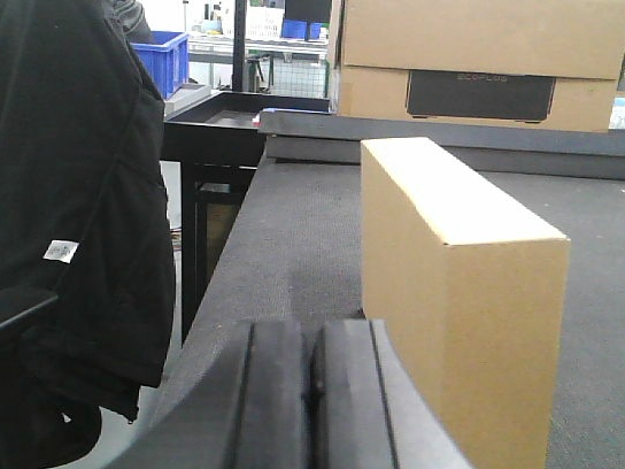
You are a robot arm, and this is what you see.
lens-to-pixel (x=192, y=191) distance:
1527 mm
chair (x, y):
(x=48, y=199)
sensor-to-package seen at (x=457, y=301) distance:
250 mm
